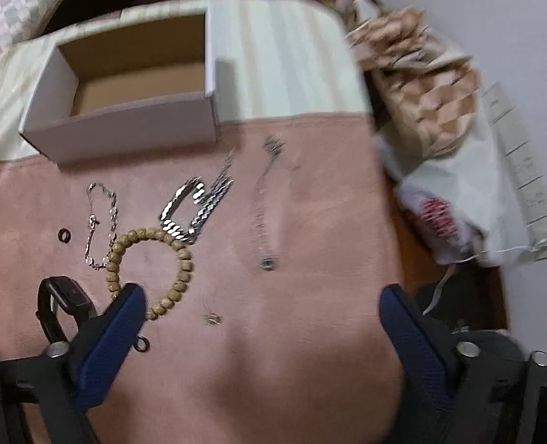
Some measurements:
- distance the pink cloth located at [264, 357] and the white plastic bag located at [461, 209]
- 0.533 meters
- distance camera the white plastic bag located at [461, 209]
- 0.537 meters
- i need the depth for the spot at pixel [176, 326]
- 0.217 meters
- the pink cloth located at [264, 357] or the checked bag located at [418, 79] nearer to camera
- the pink cloth
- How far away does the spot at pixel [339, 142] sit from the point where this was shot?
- 0.273 meters
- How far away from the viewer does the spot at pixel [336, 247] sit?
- 0.245 meters
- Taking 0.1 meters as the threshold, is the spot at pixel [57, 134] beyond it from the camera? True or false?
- true
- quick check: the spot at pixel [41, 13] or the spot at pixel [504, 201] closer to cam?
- the spot at pixel [41, 13]
